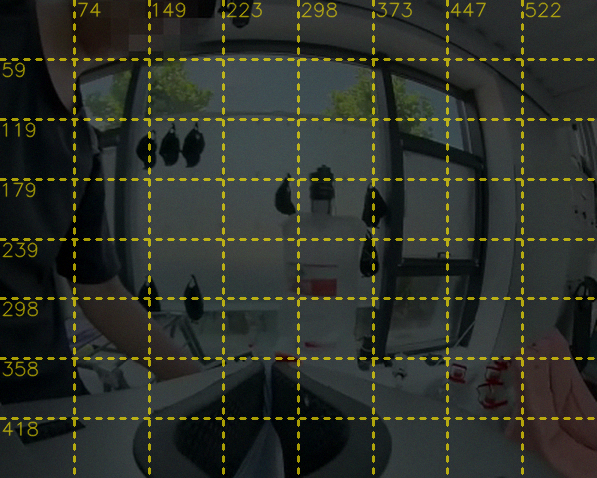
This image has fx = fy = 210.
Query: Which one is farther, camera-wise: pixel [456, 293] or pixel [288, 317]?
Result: Pixel [456, 293].
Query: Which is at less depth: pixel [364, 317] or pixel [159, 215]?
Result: Pixel [159, 215].
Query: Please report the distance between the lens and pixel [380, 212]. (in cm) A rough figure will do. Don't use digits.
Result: One hundred twenty-seven centimetres.
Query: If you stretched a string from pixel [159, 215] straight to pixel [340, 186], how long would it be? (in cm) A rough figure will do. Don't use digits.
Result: One hundred twelve centimetres.
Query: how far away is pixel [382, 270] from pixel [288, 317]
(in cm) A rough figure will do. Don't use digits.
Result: Eighty-three centimetres.
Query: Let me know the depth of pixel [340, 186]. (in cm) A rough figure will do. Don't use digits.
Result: One hundred twenty-seven centimetres.
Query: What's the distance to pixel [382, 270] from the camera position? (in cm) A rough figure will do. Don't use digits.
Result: One hundred thirty centimetres.
